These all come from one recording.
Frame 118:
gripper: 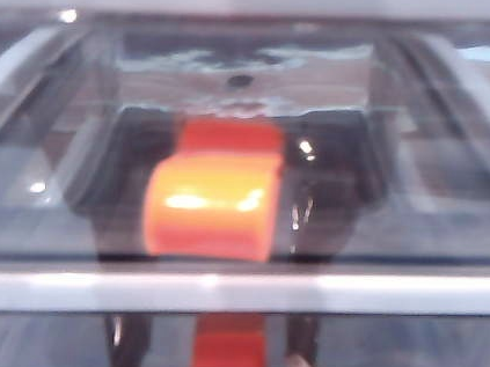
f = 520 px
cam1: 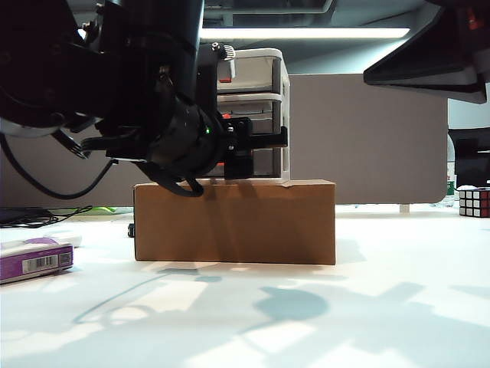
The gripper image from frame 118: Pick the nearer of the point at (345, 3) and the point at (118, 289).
the point at (345, 3)

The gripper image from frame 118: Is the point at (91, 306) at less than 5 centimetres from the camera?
nope

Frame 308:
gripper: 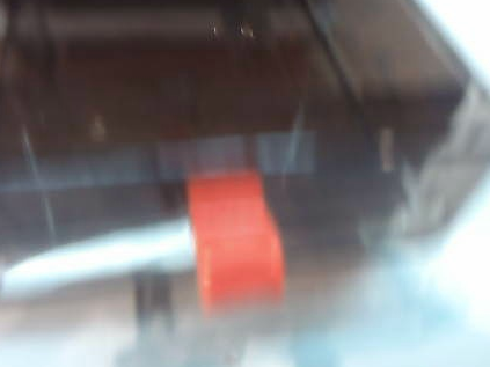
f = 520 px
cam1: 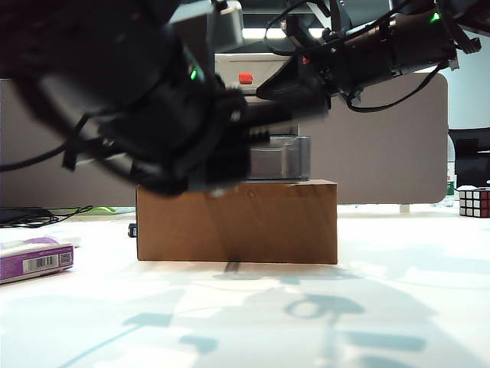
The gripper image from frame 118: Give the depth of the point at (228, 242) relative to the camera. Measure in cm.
7.8 centimetres

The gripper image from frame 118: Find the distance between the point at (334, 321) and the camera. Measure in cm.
10.2 centimetres

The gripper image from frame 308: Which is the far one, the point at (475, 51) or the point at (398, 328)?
the point at (475, 51)

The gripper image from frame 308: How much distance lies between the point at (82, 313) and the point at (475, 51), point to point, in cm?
35.0 centimetres

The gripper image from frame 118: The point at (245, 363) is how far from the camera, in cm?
10.1 centimetres

